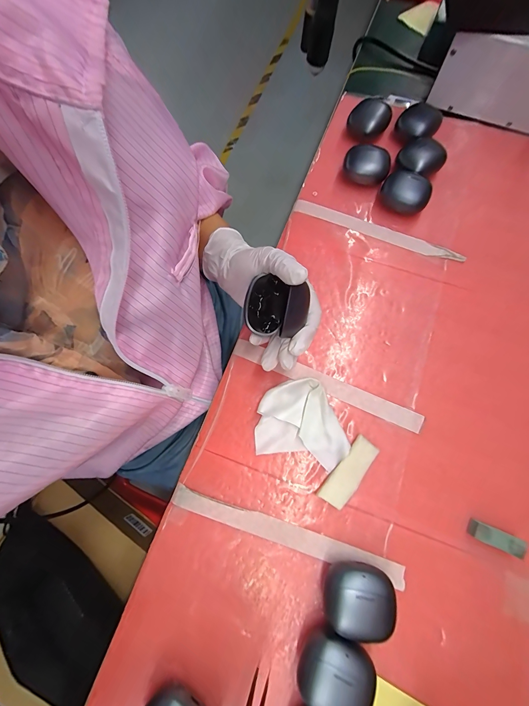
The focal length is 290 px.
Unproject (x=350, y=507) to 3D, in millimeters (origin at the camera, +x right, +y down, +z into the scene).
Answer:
(81, 145, 270)

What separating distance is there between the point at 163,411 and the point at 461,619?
12.17 inches

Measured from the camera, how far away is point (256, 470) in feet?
0.929

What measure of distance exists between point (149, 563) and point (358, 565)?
0.619 feet

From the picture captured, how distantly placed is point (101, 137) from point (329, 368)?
0.258 meters

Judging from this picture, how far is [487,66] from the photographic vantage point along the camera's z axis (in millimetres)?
382

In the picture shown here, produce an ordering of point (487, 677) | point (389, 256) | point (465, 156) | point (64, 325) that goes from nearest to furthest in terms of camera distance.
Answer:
1. point (64, 325)
2. point (487, 677)
3. point (389, 256)
4. point (465, 156)

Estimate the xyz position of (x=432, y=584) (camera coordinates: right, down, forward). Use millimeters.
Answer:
(147, 202, 251)

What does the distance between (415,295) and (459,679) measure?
346 mm

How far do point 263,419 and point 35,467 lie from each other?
0.182 meters

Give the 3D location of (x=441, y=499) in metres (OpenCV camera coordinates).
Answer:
(0.168, 0.139, 0.272)

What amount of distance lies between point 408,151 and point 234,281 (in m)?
0.303

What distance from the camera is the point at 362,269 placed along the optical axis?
34.4cm

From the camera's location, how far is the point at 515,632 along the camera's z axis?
0.785ft

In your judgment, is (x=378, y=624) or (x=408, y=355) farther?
(x=408, y=355)

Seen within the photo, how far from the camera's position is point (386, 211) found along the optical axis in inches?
14.51

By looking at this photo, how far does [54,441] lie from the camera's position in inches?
7.68

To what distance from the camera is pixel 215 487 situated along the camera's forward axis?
28.0 centimetres

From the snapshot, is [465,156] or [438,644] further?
[465,156]

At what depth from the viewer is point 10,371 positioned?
0.180 m

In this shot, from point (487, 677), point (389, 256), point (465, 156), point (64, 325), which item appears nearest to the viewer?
point (64, 325)

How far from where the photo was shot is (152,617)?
0.253m

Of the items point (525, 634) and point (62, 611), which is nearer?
point (525, 634)
